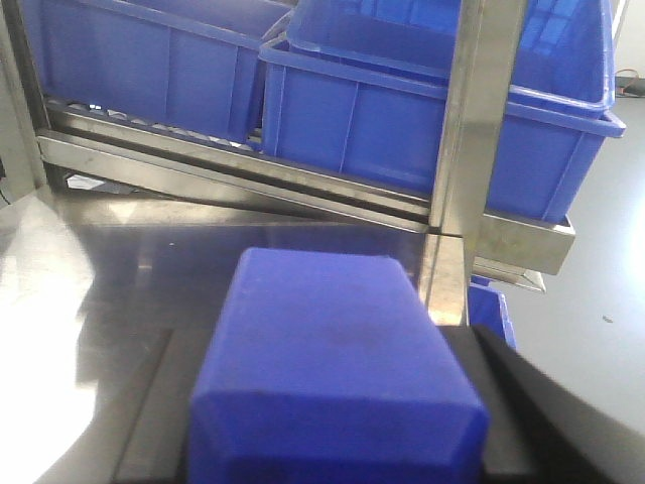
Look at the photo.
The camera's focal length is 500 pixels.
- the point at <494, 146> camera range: 23.1 inches
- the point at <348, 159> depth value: 28.0 inches
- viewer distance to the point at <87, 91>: 30.5 inches
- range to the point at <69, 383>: 15.9 inches
